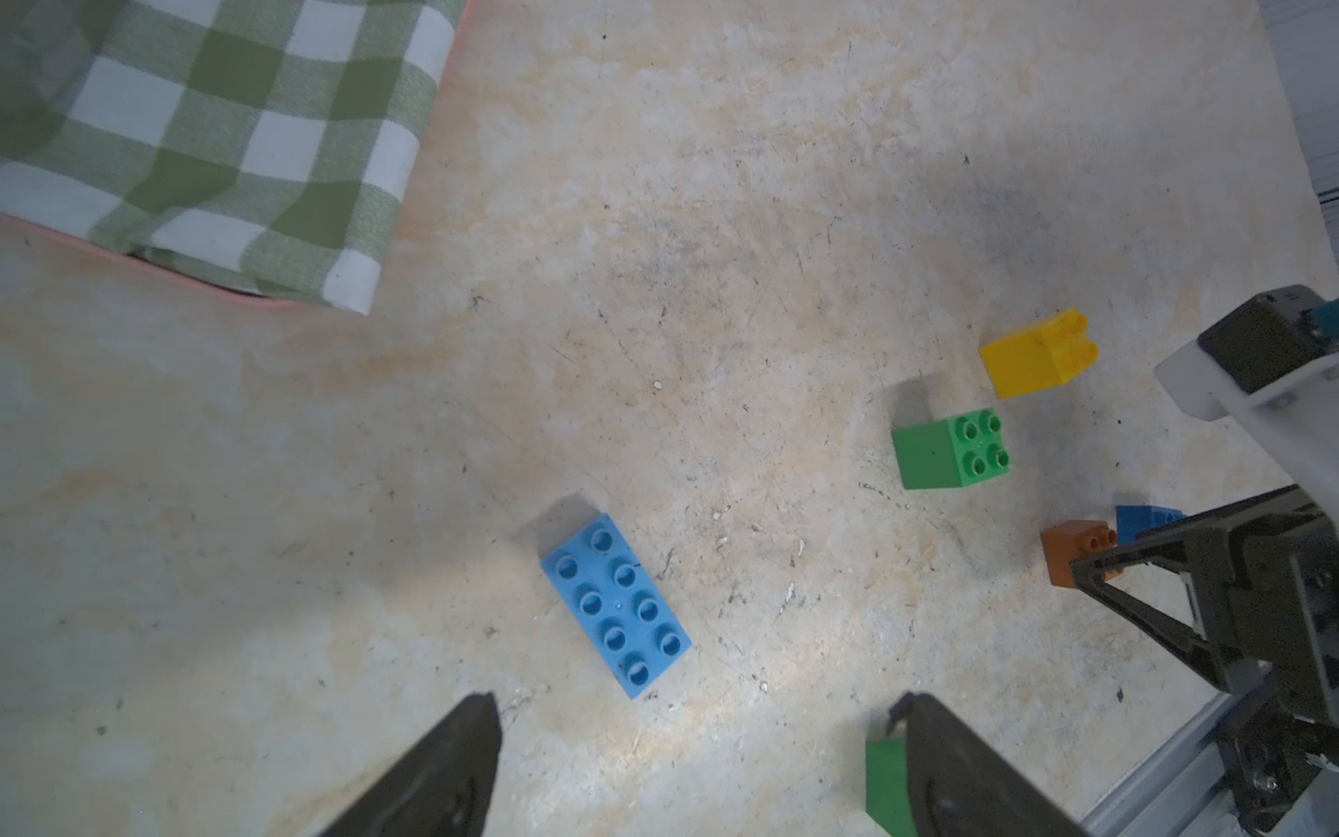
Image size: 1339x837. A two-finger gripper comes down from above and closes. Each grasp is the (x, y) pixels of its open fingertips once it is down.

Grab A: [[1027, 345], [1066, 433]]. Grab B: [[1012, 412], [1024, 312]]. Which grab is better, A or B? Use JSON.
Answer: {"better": "B", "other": "finger_hits_object"}

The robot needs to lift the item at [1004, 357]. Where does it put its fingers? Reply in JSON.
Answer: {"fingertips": [[994, 292], [1039, 426]]}

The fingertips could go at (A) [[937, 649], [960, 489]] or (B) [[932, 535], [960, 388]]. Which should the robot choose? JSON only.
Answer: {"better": "B", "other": "finger_hits_object"}

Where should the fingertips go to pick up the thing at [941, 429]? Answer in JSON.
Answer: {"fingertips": [[916, 402], [946, 499]]}

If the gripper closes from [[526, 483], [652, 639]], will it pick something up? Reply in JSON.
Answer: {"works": false, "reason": "finger_hits_object"}

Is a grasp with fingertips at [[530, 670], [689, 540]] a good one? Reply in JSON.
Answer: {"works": true}

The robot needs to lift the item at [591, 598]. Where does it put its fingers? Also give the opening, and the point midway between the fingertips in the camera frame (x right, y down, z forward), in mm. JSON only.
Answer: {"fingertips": [[559, 645], [664, 555]], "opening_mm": 54, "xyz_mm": [-28, 63, 195]}

